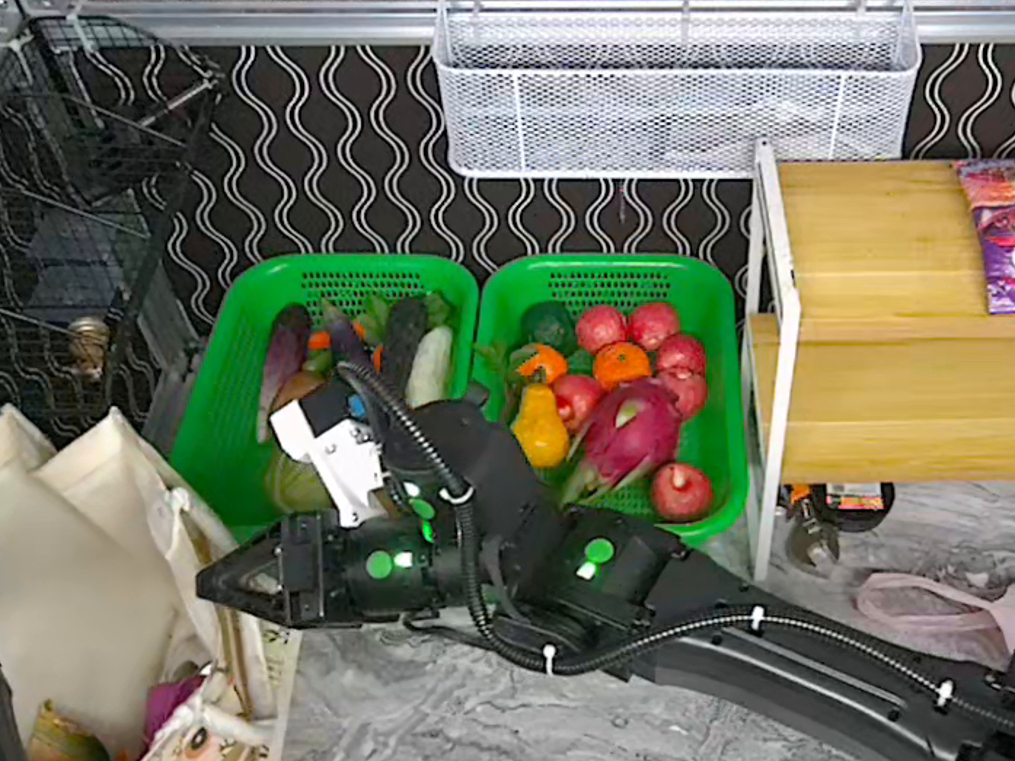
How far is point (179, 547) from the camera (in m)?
0.720
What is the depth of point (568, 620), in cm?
56.5
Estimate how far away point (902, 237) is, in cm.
84.4
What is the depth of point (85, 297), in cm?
85.5
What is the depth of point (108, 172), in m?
0.938
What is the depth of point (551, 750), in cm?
93.2
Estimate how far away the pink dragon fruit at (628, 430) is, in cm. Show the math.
Edge pixels: (587, 471), (669, 389)
True size ≈ 11.4 cm
Apparent size = √((669 − 587)² + (471 − 389)²) = 116 px
Focal length ≈ 1090 px
Distance = focal length × true size ÷ apparent size = 1090 × 11.4 ÷ 116 = 107.1 cm
